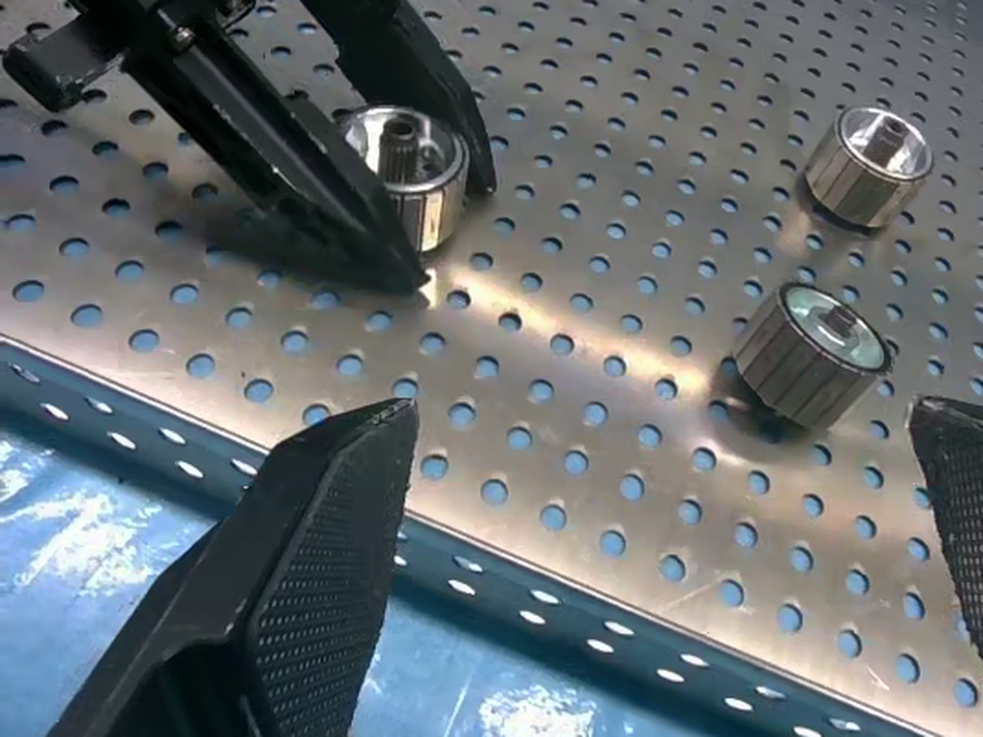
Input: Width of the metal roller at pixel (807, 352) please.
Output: about 3.7 cm
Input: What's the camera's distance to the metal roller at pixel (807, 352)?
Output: about 19.4 cm
